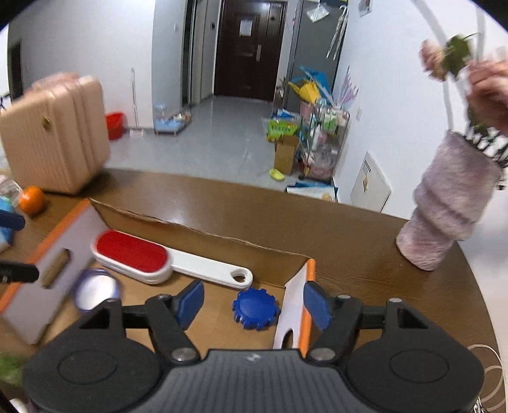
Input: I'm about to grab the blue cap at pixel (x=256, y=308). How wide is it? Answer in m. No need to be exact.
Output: 0.05 m
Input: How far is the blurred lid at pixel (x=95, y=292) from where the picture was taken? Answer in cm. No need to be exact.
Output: 25 cm
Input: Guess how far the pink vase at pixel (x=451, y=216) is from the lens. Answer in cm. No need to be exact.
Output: 26 cm
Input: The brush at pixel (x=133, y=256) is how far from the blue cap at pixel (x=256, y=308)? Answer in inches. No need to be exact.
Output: 7 in
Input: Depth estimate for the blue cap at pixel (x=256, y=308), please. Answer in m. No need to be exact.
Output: 0.26 m
